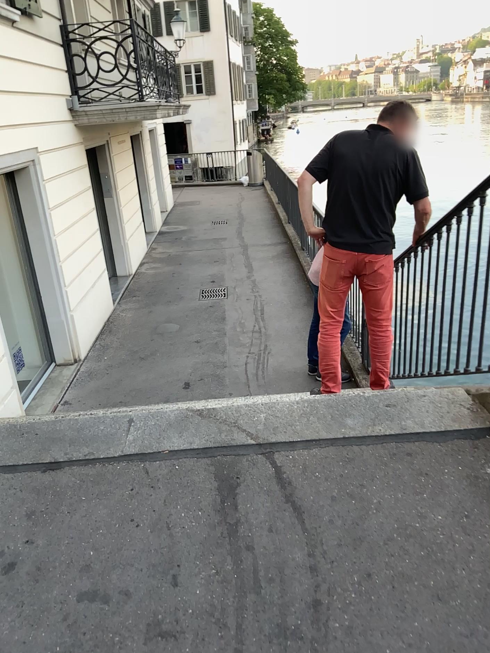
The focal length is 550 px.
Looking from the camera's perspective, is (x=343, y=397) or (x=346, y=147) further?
(x=346, y=147)

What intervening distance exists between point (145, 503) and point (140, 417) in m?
0.60

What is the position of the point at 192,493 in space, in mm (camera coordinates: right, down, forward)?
(-190, 604, 2013)

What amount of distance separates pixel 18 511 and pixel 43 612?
49cm

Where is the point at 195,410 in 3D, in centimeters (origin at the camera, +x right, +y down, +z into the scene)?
(-23, 39, 259)

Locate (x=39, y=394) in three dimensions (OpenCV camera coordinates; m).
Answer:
(-1.84, 0.61, 4.98)

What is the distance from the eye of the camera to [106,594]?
5.34ft

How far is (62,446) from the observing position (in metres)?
2.32

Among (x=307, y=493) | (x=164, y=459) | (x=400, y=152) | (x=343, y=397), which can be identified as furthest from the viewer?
(x=400, y=152)

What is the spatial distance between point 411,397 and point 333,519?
32.7 inches

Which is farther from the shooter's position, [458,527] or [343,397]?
[343,397]

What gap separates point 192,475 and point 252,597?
1.97ft

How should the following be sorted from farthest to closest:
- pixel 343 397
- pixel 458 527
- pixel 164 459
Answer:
pixel 343 397 → pixel 164 459 → pixel 458 527

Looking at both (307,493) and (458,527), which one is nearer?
(458,527)

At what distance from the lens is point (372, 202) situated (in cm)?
297

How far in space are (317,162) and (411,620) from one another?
90.5 inches

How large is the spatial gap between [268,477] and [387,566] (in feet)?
1.81

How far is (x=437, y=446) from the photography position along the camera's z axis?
215 cm

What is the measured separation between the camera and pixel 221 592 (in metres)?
1.61

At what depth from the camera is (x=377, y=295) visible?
3.15 metres

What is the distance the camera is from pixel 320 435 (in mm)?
2271

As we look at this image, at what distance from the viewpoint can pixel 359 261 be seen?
10.1 ft

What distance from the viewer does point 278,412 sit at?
2.42m
